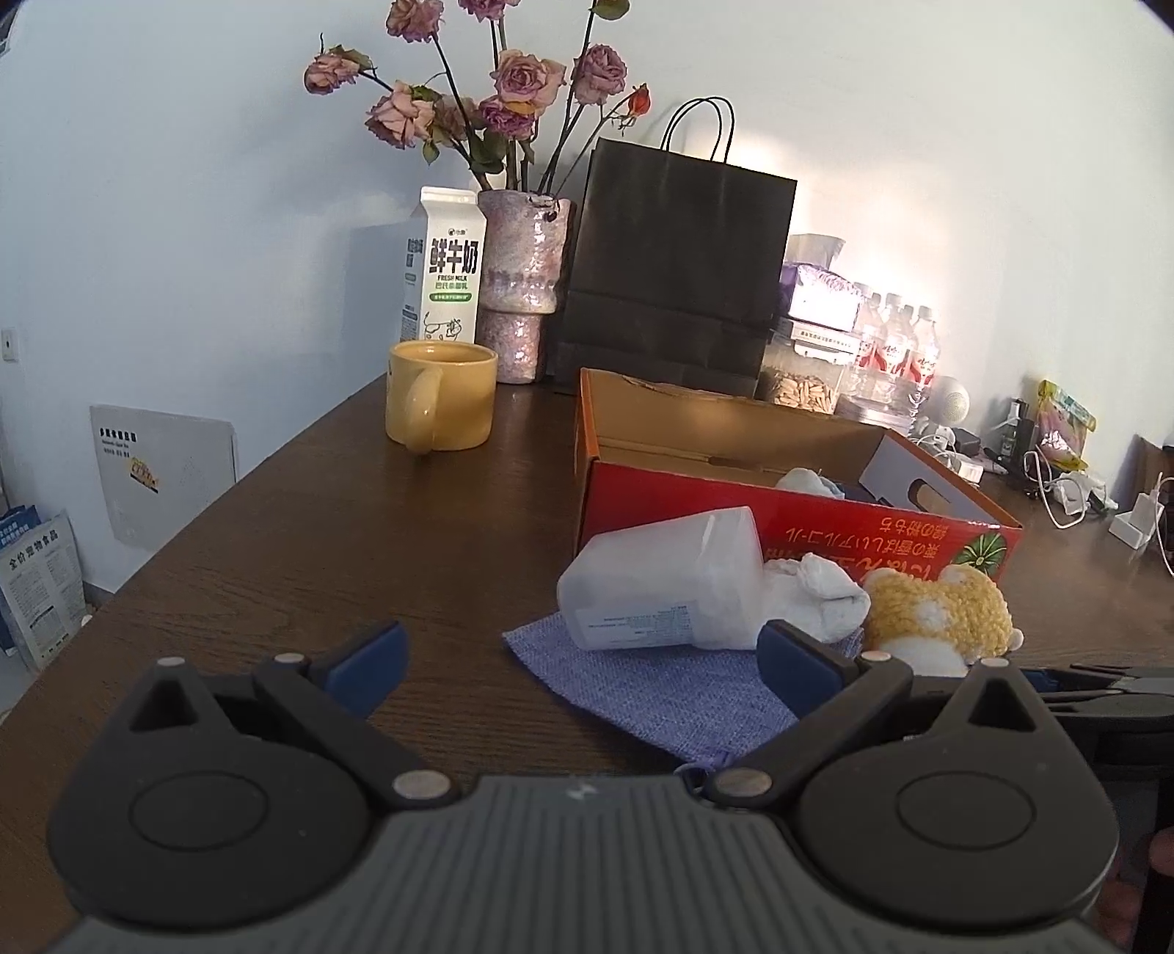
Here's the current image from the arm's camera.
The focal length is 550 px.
Could you work out the distance between the yellow mug near (x=442, y=385) and the red cardboard box near (x=658, y=452) in centimeters?
Answer:
21.3
Can you tell whether the yellow mug near (x=442, y=385) is broader than 4 centimeters? True or false?
Answer:
True
Report the depth value at the red cardboard box near (x=658, y=452). Give it in centimeters.
Answer:
51.6
Guess how far the translucent plastic container near (x=682, y=581) is from the lens. Give it in centimeters.
Answer:
21.0
distance the translucent plastic container near (x=682, y=581) and the black paper bag near (x=682, y=240)
Give it in centimeters.
Answer:
52.5
